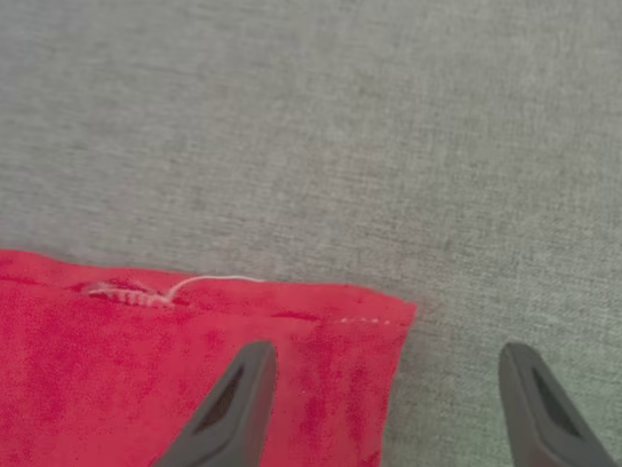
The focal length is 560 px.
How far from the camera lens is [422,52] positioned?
16.7 cm

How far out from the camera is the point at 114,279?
14.4 centimetres

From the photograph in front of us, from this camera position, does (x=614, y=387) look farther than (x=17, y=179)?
No

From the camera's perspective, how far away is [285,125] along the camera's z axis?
0.162 meters

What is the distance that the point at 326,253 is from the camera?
0.476ft

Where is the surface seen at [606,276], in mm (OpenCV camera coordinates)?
(74, 11, 134)

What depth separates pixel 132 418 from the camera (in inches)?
5.15

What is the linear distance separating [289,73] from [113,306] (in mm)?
81

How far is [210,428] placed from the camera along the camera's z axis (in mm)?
84

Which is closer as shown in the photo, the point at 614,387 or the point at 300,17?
the point at 614,387

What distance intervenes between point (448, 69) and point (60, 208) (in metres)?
0.115

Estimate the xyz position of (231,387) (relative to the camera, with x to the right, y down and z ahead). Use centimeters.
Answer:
(-1.3, 2.5, 9.3)

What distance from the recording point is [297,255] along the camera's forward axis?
0.146 metres

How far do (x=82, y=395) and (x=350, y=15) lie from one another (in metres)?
0.129

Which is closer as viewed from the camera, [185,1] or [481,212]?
[481,212]

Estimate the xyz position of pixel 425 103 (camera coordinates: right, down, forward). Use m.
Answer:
(0.033, -0.037, 0.160)

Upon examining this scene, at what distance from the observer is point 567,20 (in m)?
0.167

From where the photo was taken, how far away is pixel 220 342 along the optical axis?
13.4 cm

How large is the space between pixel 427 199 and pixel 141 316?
0.251 feet

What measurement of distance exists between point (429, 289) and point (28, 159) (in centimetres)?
11.7

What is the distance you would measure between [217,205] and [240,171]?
1.1 cm
